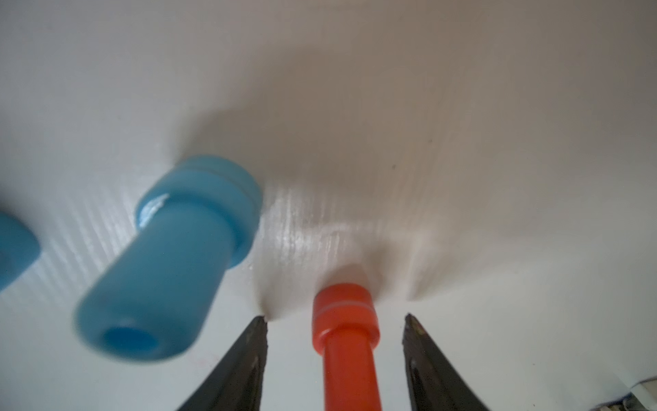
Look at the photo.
(1) Which side of the fingers is the red stamp located at [343, 312] on, and how far over? Answer in centimetres. Just the number. Count right as positive.
Solution: 0.3
